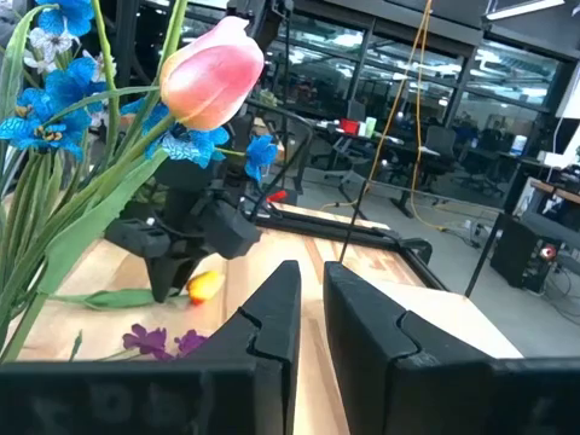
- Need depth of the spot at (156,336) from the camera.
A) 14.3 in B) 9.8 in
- A)
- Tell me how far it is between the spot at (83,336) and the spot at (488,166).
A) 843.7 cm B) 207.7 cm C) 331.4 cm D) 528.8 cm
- D)
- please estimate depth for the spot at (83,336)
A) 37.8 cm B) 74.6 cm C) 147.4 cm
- A)
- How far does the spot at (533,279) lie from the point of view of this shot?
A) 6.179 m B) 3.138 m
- B)
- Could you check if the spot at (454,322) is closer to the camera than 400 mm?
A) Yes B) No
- B)
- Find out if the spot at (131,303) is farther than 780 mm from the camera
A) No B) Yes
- A)
